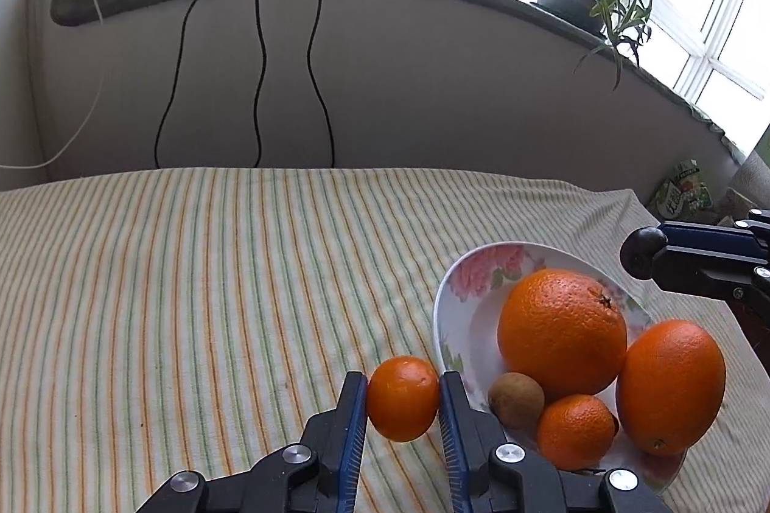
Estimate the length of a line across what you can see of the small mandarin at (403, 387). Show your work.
Physical size ≈ 2.8 cm
Edges: (403, 355), (403, 442)
Size in pixels = 442 − 355 = 87 px
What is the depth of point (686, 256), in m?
0.114
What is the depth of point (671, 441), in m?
0.135
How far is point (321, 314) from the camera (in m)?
0.202
